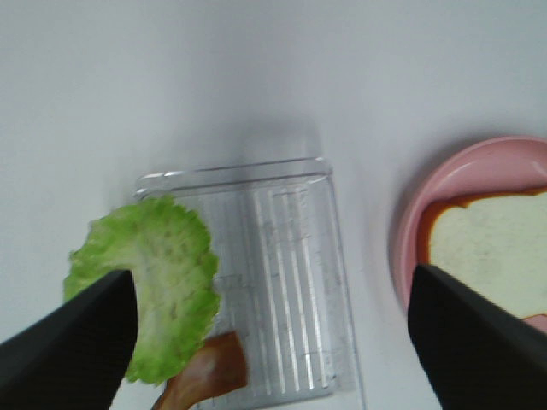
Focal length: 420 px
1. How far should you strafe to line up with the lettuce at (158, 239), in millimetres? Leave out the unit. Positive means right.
-71
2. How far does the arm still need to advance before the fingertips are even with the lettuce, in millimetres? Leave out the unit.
143
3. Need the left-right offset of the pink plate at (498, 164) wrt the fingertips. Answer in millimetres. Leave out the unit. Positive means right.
191
